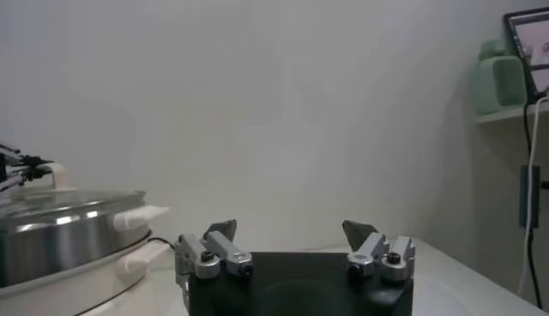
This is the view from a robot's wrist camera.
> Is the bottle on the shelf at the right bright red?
No, it's pale green.
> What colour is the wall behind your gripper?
The wall is a whitish grey.
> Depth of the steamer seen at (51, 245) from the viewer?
31.8 centimeters
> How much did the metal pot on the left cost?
I can't tell the price of the pot from a photo.
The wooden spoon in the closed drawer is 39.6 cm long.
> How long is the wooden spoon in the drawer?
39.6 cm
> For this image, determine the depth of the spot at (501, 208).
75.8 centimeters
